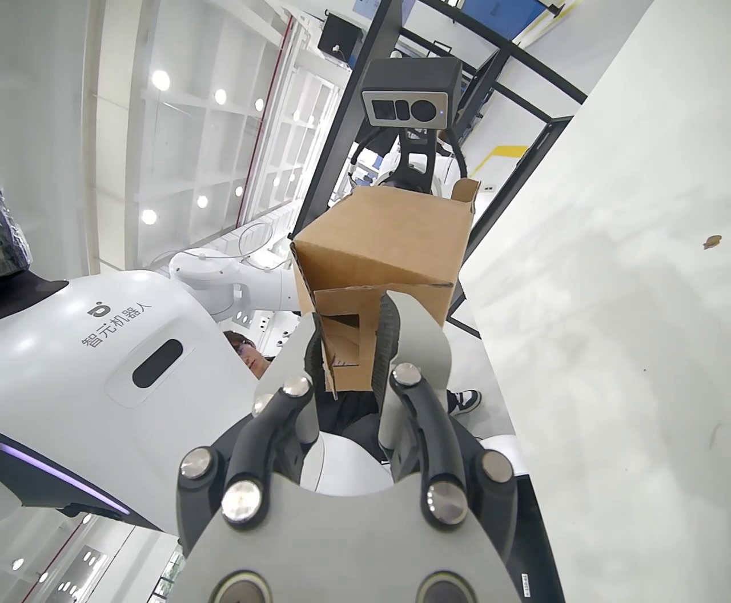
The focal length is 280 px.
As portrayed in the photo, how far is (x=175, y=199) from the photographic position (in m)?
3.678

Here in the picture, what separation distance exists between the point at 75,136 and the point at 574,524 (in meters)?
3.737

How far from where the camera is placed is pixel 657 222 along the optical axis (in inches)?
9.94

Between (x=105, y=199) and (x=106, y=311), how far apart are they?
12.214 ft

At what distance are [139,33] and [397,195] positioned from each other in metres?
3.661

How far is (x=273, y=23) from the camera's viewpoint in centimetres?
349.1

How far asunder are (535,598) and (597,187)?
69.6cm

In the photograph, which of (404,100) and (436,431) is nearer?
(436,431)

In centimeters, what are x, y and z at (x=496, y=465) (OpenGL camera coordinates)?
(3.3, -3.9, -6.5)

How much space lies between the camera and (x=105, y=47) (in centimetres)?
215.2

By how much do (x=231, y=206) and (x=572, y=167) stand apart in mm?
5320

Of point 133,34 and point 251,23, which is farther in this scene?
point 251,23

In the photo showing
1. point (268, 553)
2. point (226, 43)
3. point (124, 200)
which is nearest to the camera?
point (268, 553)

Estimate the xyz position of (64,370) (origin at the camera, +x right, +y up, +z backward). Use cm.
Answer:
(-26.4, -6.2, -23.4)

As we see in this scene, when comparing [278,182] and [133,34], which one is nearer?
[133,34]

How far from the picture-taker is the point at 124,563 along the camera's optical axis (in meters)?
2.720

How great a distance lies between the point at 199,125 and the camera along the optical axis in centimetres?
347.3

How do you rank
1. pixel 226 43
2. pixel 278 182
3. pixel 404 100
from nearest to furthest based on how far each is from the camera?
pixel 404 100, pixel 226 43, pixel 278 182

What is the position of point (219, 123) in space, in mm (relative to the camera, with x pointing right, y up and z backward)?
(-1973, 2529, -3776)

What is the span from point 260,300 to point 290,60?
494.7cm

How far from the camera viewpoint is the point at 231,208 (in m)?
4.867

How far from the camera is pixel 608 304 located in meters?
0.270

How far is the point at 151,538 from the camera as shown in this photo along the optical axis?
115.66 inches
